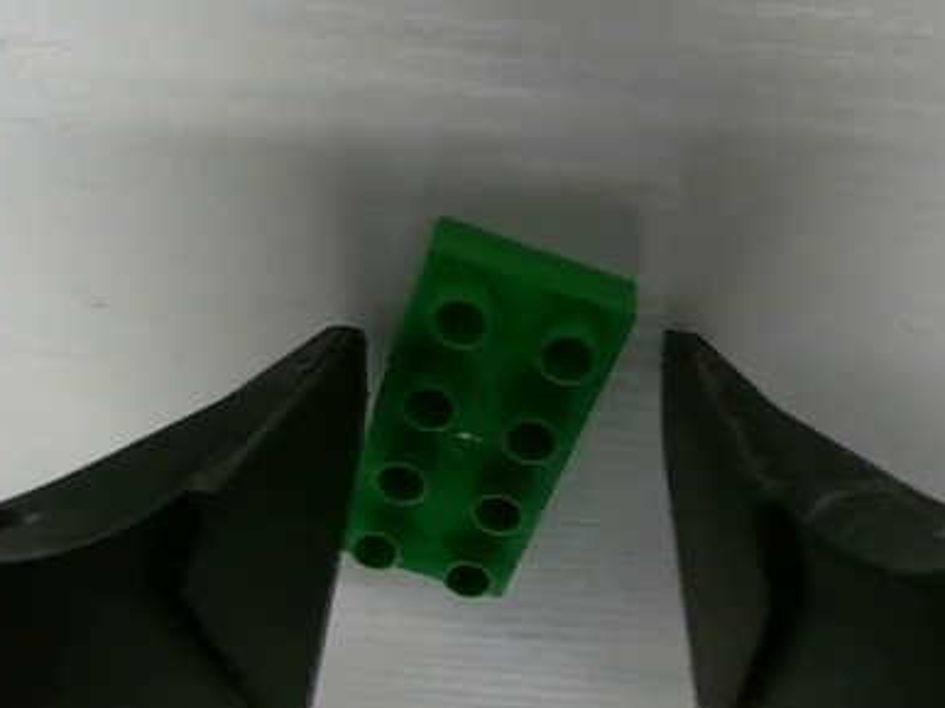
**Question:** Across, is the small green cube @ [515, 331] bigger than 0.02 m?
**Answer:** yep

**Question:** If I'm looking through this camera, how far away is the small green cube @ [515, 331]? Answer in a sentence.
**Answer:** Its depth is about 0.141 m.

